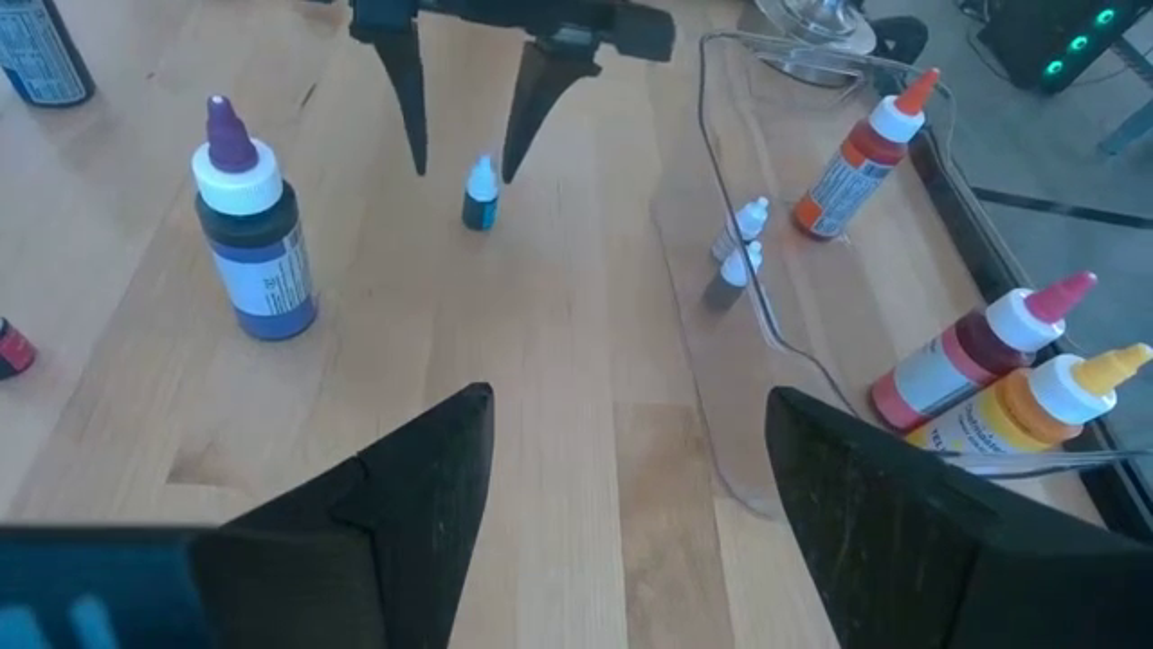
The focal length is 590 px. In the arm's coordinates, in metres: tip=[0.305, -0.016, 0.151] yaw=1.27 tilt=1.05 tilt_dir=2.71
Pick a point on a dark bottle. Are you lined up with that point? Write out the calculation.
Dark bottle: at (42, 62)
Going straight down, the gripper lands at: (511, 613)
Error right in the picture ≈ -0.262 m
Error up in the picture ≈ 0.232 m
Picture right, in the arm's axes = (cos(yaw), sin(yaw)) = (cos(1.27), sin(1.27)) = (0.296, 0.955)
Picture up, in the arm's axes = (-sin(yaw), cos(yaw)) = (-0.955, 0.296)
Move = error right · picture right + error up · picture up = -0.262 · (0.296, 0.955) + 0.232 · (-0.955, 0.296) = (-0.299, -0.182) m
Goal = tip + move = (0.305, -0.016) + (-0.299, -0.182) = (0.006, -0.198) m
Distance to move = √((-0.299)² + (-0.182)²) = 0.350 m
Lined up (within 0.02 m)? 0.350 ≥ 0.02, so no
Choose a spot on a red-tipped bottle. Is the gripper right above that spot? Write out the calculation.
Red-tipped bottle: at (998, 334)
Going straight down, the gripper lands at: (511, 613)
Error right in the picture ≈ 0.203 m
Error up in the picture ≈ 0.109 m
Picture right, in the arm's axes = (cos(yaw), sin(yaw)) = (cos(1.27), sin(1.27)) = (0.296, 0.955)
Picture up, in the arm's axes = (-sin(yaw), cos(yaw)) = (-0.955, 0.296)
Move = error right · picture right + error up · picture up = 0.203 · (0.296, 0.955) + 0.109 · (-0.955, 0.296) = (-0.044, 0.226) m
Goal = tip + move = (0.305, -0.016) + (-0.044, 0.226) = (0.261, 0.210) m
Distance to move = √((-0.044)² + 0.226²) = 0.230 m
Lined up (within 0.02 m)? 0.230 ≥ 0.02, so no
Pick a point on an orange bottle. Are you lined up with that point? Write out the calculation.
Orange bottle: at (874, 146)
Going straight down, the gripper lands at: (511, 613)
Error right in the picture ≈ 0.178 m
Error up in the picture ≈ 0.235 m
Picture right, in the arm's axes = (cos(yaw), sin(yaw)) = (cos(1.27), sin(1.27)) = (0.296, 0.955)
Picture up, in the arm's axes = (-sin(yaw), cos(yaw)) = (-0.955, 0.296)
Move = error right · picture right + error up · picture up = 0.178 · (0.296, 0.955) + 0.235 · (-0.955, 0.296) = (-0.172, 0.240) m
Goal = tip + move = (0.305, -0.016) + (-0.172, 0.240) = (0.133, 0.224) m
Distance to move = √((-0.172)² + 0.240²) = 0.295 m
Lined up (within 0.02 m)? 0.295 ≥ 0.02, so no
